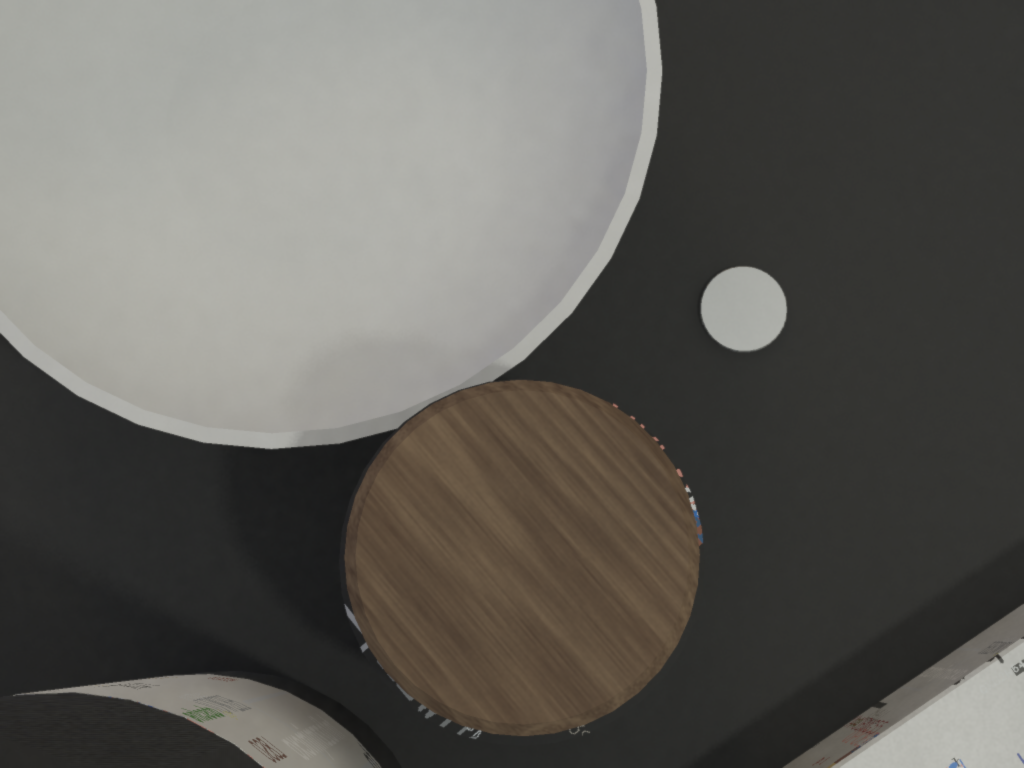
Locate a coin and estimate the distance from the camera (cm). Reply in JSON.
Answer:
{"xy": [743, 309], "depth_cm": 42.2}

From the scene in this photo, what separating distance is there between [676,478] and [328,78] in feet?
0.491

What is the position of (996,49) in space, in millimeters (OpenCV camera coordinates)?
(108, -75, 431)

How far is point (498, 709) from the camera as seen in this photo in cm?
31.6

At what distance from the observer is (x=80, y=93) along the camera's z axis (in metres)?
0.419

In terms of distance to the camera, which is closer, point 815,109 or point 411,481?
point 411,481

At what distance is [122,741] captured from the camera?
8.40 inches

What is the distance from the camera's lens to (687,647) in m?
0.414

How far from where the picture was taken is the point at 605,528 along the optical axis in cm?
32.0

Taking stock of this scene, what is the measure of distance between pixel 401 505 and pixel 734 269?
0.427 ft

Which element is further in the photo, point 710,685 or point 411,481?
point 710,685

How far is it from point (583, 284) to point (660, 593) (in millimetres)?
79

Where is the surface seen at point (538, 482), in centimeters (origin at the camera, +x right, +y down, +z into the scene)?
(0.4, 1.6, 32.1)

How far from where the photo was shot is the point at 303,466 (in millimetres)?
420

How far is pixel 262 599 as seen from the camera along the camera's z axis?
0.416 m

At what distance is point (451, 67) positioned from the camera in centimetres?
42.6

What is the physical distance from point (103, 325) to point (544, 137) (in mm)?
101
